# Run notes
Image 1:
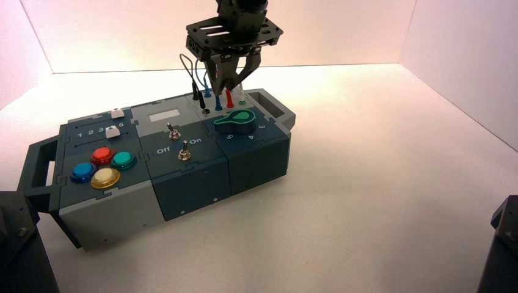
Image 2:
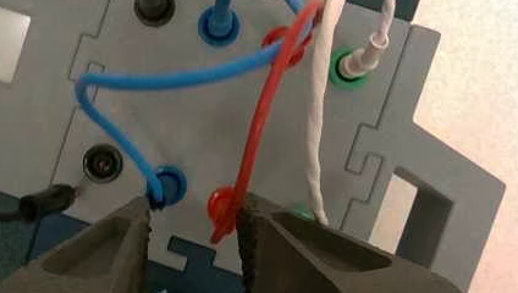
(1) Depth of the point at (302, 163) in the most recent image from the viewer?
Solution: I'd estimate 18.4 cm.
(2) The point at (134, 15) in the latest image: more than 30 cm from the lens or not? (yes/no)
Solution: No.
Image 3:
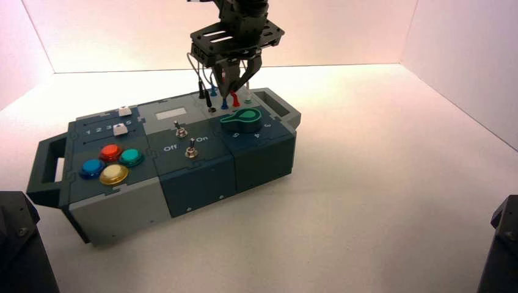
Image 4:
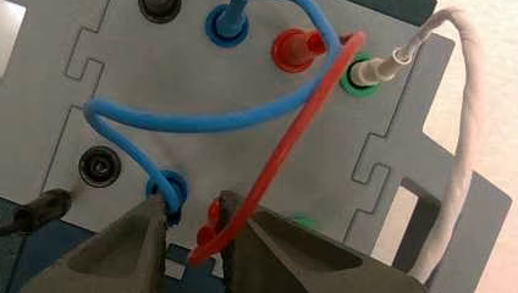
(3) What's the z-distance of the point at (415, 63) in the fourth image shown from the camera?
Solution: I'd say 18.0 cm.
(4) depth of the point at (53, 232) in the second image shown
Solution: Around 17.5 cm.
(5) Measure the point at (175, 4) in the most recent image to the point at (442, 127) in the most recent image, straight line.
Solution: About 16.6 cm, straight-line.
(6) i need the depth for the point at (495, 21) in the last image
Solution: Approximately 27.4 cm.
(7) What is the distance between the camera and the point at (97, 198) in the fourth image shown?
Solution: The depth is 16.6 cm.
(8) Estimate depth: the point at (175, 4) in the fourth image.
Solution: Looks like 16.1 cm.
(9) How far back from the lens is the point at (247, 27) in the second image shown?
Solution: 17.9 cm, roughly.
